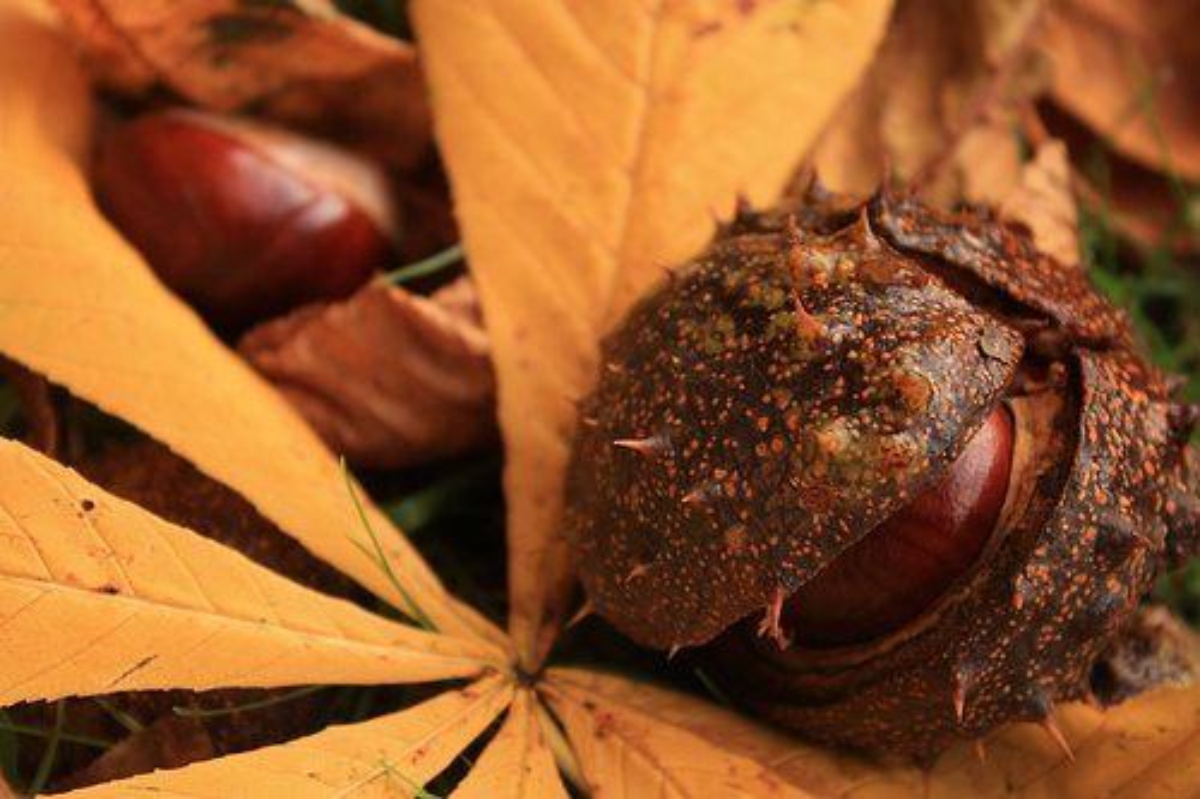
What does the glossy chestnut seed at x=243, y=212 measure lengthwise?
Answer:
3.0 cm
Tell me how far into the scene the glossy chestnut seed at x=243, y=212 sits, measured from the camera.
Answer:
18.8 cm
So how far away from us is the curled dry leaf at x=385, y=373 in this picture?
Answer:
18.4 cm
